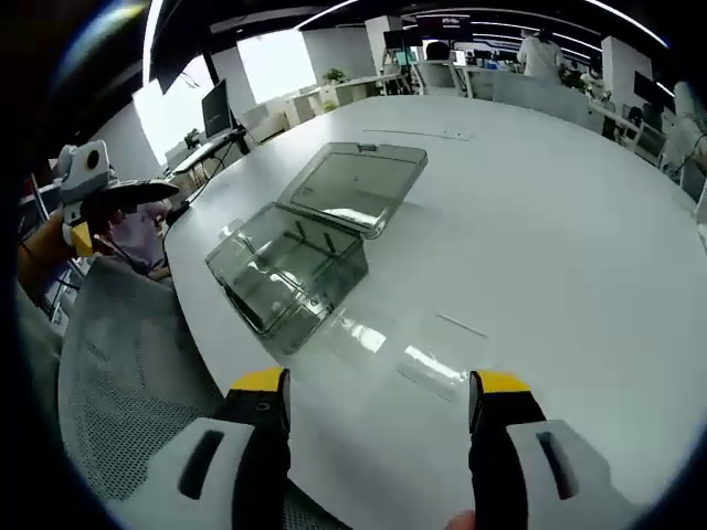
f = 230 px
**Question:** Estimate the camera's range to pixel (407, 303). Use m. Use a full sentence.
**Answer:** In this image, the depth of pixel (407, 303) is roughly 0.199 m.

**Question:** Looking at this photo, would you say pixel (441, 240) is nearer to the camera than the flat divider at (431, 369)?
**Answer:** no

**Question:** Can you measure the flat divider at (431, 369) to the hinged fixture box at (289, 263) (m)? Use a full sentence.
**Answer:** The 3D distance between the flat divider at (431, 369) and the hinged fixture box at (289, 263) comes to 0.189 m.

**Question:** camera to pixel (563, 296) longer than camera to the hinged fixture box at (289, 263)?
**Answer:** no

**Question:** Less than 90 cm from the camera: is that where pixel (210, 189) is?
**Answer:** yes

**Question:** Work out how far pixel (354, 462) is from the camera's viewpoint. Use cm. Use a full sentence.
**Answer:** Seen from the camera, pixel (354, 462) lies at a depth of 12.0 cm.

